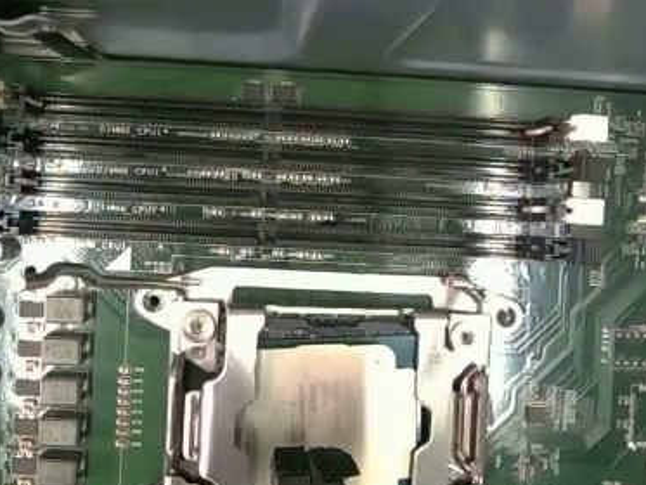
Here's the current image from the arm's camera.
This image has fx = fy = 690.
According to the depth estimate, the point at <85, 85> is 0.17 metres from the camera.
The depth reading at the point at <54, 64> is 0.17 metres.
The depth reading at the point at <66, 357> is 0.17 metres.
